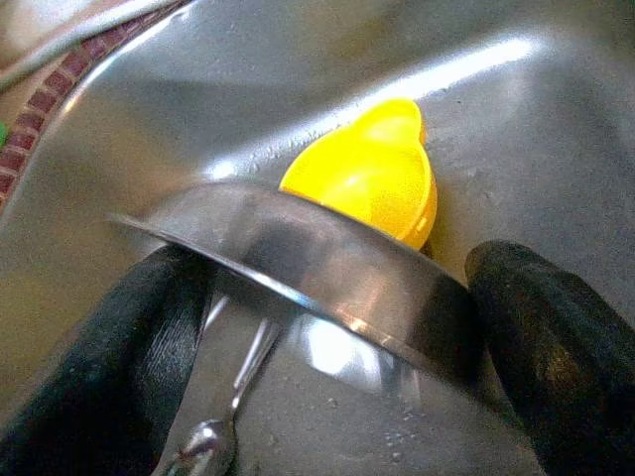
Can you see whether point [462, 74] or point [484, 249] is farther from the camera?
point [462, 74]
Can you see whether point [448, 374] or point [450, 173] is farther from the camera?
point [450, 173]
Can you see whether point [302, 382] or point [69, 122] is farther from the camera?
point [69, 122]
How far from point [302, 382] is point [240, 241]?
19.8 cm
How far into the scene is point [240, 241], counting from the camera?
7.9 cm
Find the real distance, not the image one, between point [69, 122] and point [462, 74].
29.3 cm
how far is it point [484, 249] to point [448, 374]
3.1 cm
